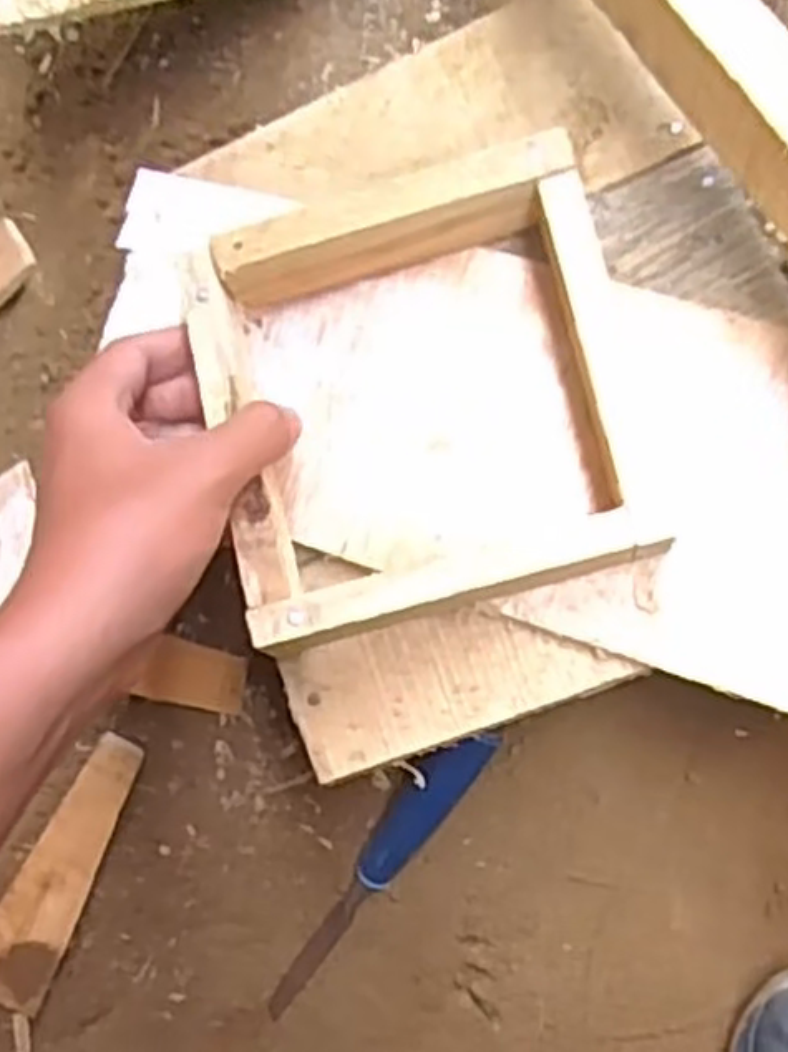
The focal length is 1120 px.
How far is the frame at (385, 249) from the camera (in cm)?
41.2
